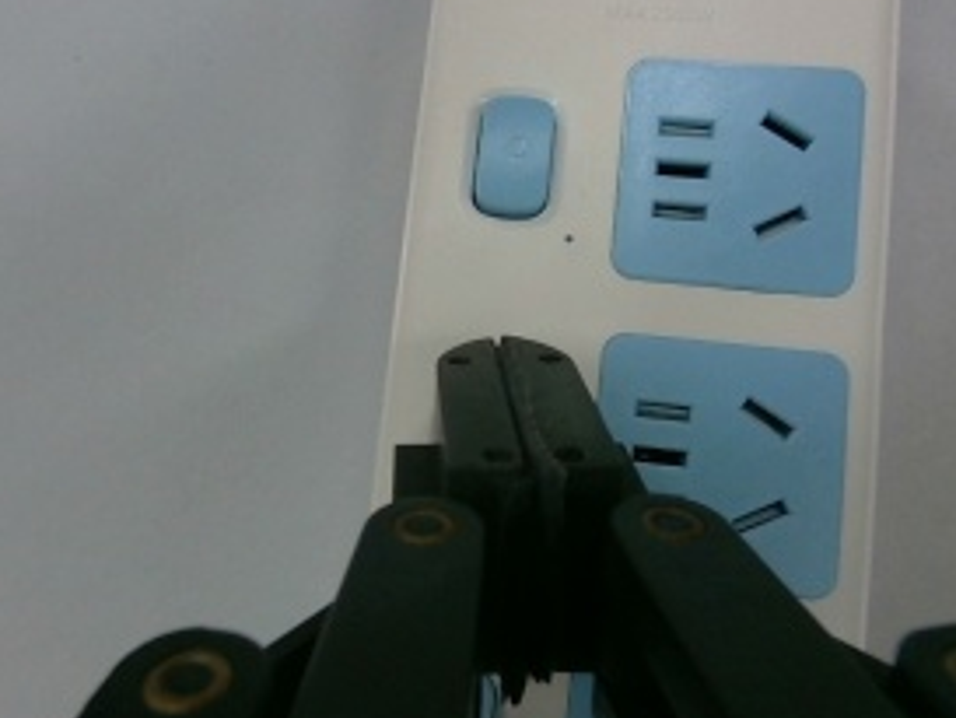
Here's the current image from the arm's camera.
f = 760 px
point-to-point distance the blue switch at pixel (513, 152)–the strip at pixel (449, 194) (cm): 1
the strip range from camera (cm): 12
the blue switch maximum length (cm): 2
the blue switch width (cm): 1
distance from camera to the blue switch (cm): 12
